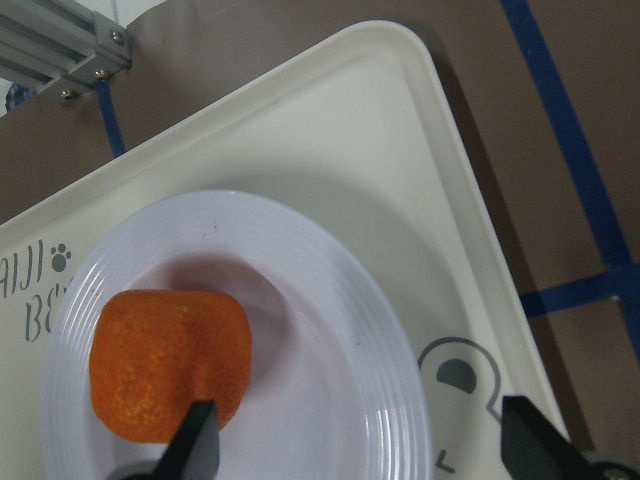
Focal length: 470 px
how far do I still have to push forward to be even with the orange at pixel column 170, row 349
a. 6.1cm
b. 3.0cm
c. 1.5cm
b.

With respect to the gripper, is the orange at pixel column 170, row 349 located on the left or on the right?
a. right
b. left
b.

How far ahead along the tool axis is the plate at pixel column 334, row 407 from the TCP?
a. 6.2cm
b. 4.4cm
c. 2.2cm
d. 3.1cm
a.

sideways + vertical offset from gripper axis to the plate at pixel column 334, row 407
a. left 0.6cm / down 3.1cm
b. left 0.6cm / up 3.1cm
a.

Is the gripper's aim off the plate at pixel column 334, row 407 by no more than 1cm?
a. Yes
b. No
b.

